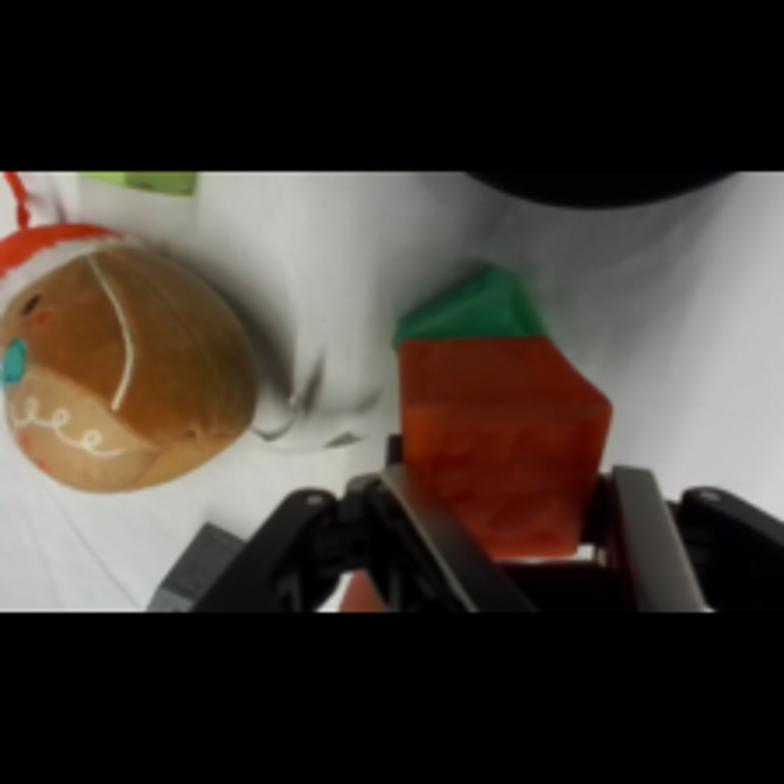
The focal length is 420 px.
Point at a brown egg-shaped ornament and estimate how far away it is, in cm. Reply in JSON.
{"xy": [120, 372], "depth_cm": 13.9}
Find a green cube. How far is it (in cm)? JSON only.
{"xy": [474, 309], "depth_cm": 15.6}
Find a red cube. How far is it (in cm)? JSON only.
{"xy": [505, 442], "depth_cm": 11.3}
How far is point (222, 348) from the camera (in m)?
0.160
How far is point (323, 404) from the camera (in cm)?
22.7
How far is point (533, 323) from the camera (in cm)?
15.8
